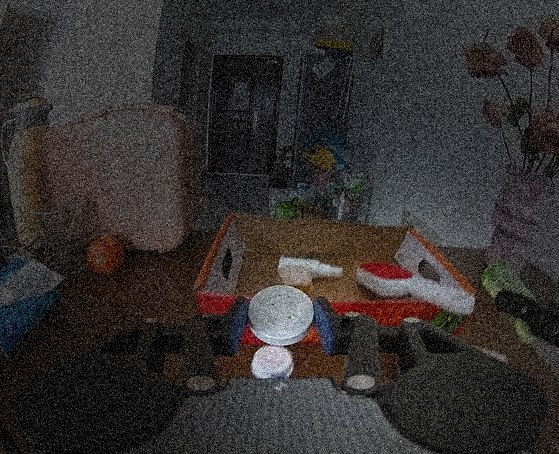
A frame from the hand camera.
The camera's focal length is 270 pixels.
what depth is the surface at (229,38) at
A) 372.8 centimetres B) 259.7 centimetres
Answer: A)
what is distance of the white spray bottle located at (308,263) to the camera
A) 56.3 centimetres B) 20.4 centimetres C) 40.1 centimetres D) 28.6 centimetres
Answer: C)
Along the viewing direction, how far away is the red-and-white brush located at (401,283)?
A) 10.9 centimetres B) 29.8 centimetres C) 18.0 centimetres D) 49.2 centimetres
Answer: B)
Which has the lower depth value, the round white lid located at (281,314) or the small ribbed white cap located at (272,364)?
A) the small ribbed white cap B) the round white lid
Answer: B)
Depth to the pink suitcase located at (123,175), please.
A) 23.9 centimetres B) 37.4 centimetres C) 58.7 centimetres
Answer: B)
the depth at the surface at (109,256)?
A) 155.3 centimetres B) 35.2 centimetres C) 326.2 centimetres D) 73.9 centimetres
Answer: B)
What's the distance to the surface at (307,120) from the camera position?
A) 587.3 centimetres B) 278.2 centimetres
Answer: B)
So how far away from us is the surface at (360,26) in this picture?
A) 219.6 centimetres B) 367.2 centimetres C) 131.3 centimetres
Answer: A)
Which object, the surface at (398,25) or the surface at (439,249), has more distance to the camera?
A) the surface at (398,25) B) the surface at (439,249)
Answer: A)
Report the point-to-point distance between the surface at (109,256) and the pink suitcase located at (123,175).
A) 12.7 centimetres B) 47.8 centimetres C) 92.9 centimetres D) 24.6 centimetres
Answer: A)
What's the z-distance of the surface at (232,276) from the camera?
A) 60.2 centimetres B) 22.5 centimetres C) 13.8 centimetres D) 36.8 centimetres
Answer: D)
